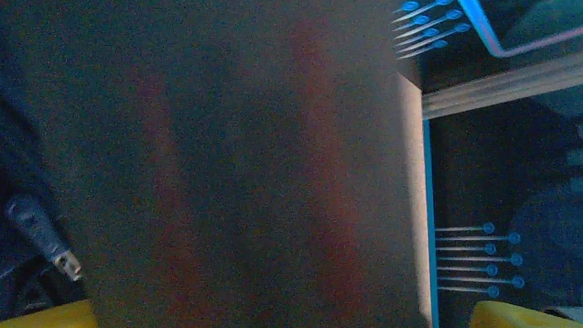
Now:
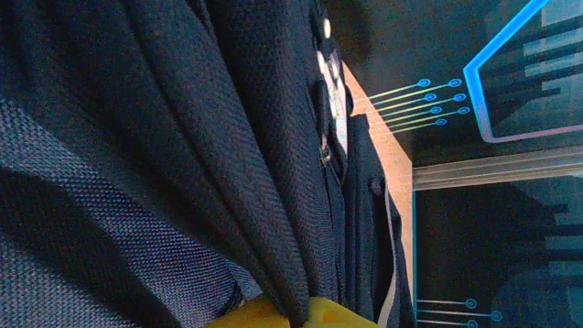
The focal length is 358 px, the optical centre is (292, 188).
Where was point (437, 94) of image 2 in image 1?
[429, 16]
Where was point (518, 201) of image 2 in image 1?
[537, 116]
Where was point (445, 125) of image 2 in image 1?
[447, 47]
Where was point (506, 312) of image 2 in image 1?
[525, 234]
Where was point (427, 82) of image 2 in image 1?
[413, 4]
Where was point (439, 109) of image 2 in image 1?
[435, 31]
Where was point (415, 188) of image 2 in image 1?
[426, 116]
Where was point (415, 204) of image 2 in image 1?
[428, 134]
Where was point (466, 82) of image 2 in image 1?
out of view
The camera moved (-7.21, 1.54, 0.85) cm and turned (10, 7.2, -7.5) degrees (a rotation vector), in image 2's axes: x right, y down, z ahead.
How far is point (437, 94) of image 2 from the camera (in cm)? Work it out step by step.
Match in image 1: (429, 16)
Lens distortion: small
Corrected for the turn = (429, 16) rotated by (-10, -7.2, 7.5) degrees = (388, 107)
Parallax in x = 388 - 437 = -49 px
Pixels from centre = 388 - 292 = 96 px
Depth = (focal length × move right - pixels from centre × move ahead) / parallax = (358 × (-7.21) - 96 × 0.85) / (-49) = (-2581.18 - 81.6) / (-49) = -2662.78 / (-49) = 54.3 cm
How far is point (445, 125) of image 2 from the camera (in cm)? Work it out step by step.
Match in image 1: (447, 47)
Lens distortion: small
Corrected for the turn = (447, 47) rotated by (-10, -7.2, 7.5) degrees = (402, 136)
Parallax in x = 402 - 445 = -43 px
Pixels from centre = 402 - 292 = 110 px
Depth = (focal length × move right - pixels from centre × move ahead) / parallax = (358 × (-7.21) - 110 × 0.85) / (-43) = (-2581.18 - 93.5) / (-43) = -2674.68 / (-43) = 62.2 cm
